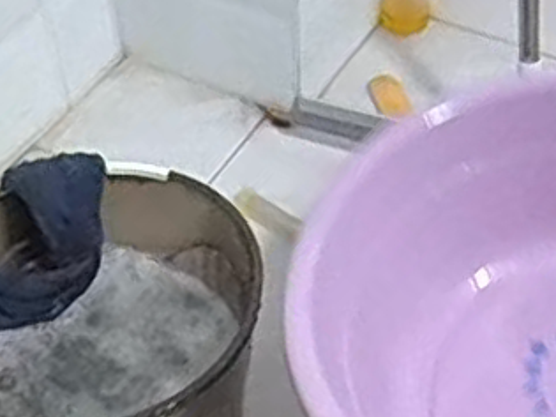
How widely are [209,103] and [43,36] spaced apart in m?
0.20

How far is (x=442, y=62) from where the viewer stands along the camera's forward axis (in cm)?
137.9

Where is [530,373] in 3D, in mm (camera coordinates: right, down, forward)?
(217, 142, 842)

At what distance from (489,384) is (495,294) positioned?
0.08 m

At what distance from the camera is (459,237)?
0.85 metres

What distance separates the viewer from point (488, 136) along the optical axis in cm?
83.8

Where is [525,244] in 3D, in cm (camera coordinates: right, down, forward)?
(21.9, 3.2, 86.5)

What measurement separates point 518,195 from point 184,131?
1.681ft

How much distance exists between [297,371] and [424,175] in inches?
8.78

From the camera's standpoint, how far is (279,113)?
1.25m

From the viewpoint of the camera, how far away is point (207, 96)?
1.30 metres

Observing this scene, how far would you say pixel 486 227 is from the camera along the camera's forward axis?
0.86m

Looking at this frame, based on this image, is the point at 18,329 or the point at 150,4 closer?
the point at 18,329

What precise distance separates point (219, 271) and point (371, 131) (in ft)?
1.33

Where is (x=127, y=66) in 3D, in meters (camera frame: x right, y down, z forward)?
(-0.187, -0.182, 1.314)

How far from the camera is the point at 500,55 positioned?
1.36 metres

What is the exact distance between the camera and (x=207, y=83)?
1.31m

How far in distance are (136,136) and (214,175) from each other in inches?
4.70

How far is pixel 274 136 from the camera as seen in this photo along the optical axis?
1241mm

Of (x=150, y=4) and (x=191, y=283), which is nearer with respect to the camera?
(x=191, y=283)
